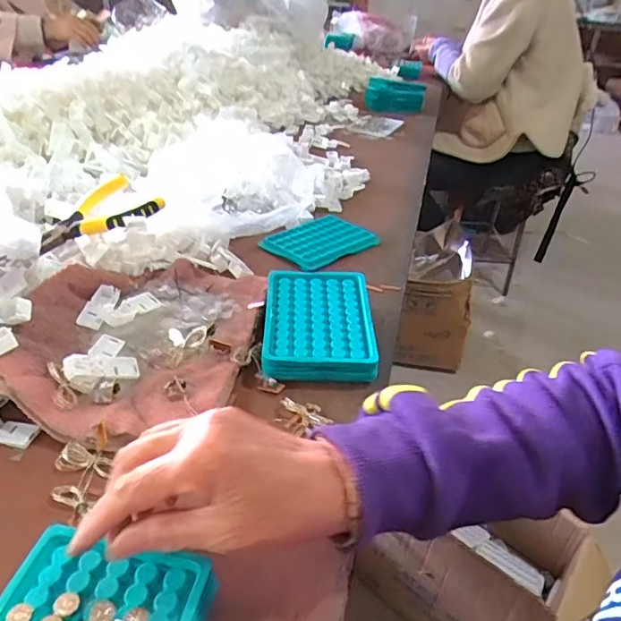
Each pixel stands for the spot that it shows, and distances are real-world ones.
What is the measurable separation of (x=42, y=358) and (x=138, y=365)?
0.232ft

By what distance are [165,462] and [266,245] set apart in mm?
422

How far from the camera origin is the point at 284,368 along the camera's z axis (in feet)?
1.408

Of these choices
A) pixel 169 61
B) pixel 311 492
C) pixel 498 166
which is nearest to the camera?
pixel 311 492

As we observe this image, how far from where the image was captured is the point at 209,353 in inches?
17.64

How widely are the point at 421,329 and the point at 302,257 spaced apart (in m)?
0.928

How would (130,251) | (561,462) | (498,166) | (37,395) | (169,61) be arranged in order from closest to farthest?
(561,462), (37,395), (130,251), (169,61), (498,166)

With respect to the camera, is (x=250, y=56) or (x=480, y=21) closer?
(x=250, y=56)

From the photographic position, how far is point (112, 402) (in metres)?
0.392

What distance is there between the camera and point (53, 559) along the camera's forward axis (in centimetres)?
27.6

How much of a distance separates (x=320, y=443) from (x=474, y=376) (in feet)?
4.759

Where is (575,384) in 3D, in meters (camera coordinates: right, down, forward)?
(0.165, 0.046, 0.324)

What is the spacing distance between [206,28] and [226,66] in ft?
1.070

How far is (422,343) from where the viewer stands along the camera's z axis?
4.922 ft

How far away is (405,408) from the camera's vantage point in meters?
0.295

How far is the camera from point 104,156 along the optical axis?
2.503 ft

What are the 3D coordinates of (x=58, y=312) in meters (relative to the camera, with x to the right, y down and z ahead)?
(-0.217, 0.002, 0.450)

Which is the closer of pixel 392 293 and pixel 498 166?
pixel 392 293

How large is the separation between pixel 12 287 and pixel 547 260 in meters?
2.149

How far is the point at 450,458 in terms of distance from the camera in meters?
0.275

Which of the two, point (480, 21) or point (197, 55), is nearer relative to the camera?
point (197, 55)

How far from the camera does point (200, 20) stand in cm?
128.5

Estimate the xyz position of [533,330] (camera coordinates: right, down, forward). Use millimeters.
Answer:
(789, 71, 1844)
